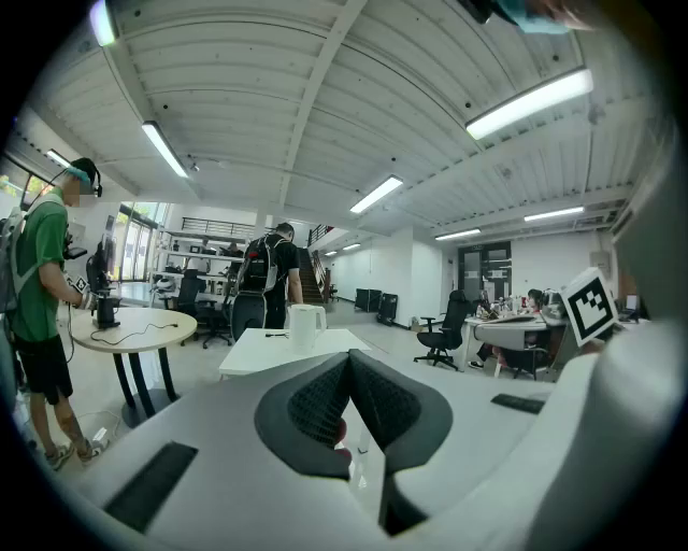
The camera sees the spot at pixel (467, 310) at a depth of 173.2 cm.
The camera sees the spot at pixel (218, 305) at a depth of 218.8 cm.
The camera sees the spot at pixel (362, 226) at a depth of 403.9 cm.
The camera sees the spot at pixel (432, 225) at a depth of 370.4 cm.
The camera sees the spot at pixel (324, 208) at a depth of 347.1 cm.
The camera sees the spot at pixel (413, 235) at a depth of 375.8 cm.
